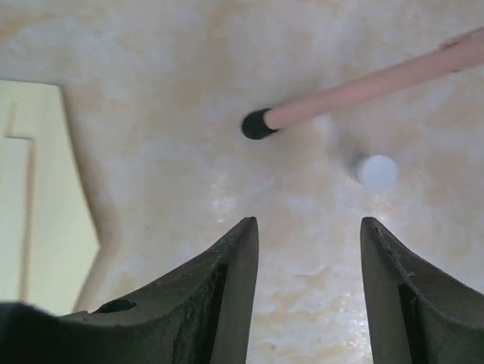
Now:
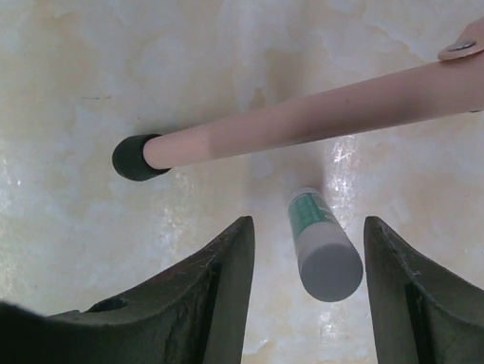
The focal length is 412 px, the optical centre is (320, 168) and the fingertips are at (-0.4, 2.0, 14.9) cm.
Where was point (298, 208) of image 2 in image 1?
[354, 170]
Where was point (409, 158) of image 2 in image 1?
[432, 141]
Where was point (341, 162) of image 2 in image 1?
[385, 141]
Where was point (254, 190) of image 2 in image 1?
[325, 155]
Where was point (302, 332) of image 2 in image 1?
[351, 262]
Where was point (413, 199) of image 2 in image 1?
[434, 170]
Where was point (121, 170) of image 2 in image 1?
[245, 132]
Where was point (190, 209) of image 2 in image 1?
[283, 164]
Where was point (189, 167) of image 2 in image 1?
[286, 133]
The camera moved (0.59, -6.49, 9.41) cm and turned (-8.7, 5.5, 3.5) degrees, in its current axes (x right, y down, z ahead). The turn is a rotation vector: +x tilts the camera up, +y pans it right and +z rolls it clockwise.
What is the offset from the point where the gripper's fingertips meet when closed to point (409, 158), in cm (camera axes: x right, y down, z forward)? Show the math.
In image 1: (432, 141)
Lens distortion: small
With the camera's turn undone = (432, 141) rotated by (8.7, -5.5, -3.5) degrees = (389, 73)
Disparity in y = 73 − 158 = -85 px
Pixels from centre = 73 − 168 = -95 px
Depth = (focal length × move down − pixels from centre × move ahead) / disparity = (412 × (-6.49) − (-95) × 9.41) / (-85) = (-2673.88 − (-893.95)) / (-85) = -1779.93 / (-85) = 20.9 cm
Right of the camera = (x − centre x) × depth / focal length = (409 − 320) × 20.9 / 412 = 4.5 cm
Down from the camera = (y − centre y) × depth / focal length = (158 − 168) × 20.9 / 412 = -0.5 cm
From the fingertips = (right, down, depth) − fingertips = (4.5, -0.5, 20.9) − (-0.4, 2.0, 14.9) = (4.9, -2.5, 6.0) cm
Is that point where the fingertips would close? no
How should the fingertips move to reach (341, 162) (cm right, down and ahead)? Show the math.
In image 1: (385, 141)
Lens distortion: small
With the camera's turn undone = (385, 141) rotated by (8.7, -5.5, -3.5) degrees = (342, 75)
Disparity in y = 75 − 162 = -87 px
Pixels from centre = 75 − 168 = -93 px
Depth = (focal length × move down − pixels from centre × move ahead) / disparity = (412 × (-6.49) − (-93) × 9.41) / (-87) = (-2673.88 − (-875.13)) / (-87) = -1798.75 / (-87) = 20.7 cm
Right of the camera = (x − centre x) × depth / focal length = (341 − 320) × 20.7 / 412 = 1.1 cm
Down from the camera = (y − centre y) × depth / focal length = (162 − 168) × 20.7 / 412 = -0.3 cm
From the fingertips = (right, down, depth) − fingertips = (1.1, -0.3, 20.7) − (-0.4, 2.0, 14.9) = (1.5, -2.3, 5.8) cm
Is that point where the fingertips would close? no
